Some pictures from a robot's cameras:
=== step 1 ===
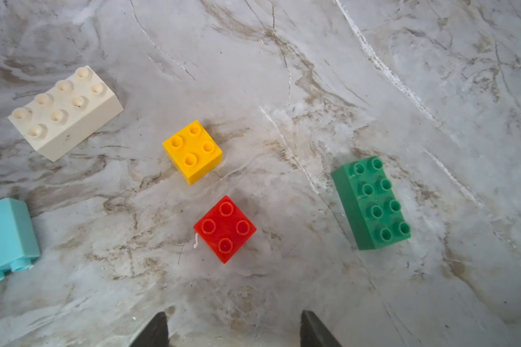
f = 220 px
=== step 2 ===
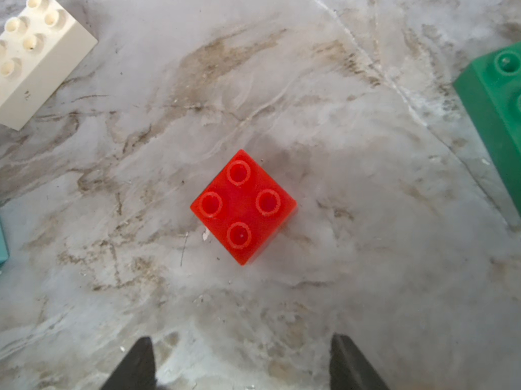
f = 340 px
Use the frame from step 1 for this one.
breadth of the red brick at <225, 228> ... 1.2 in
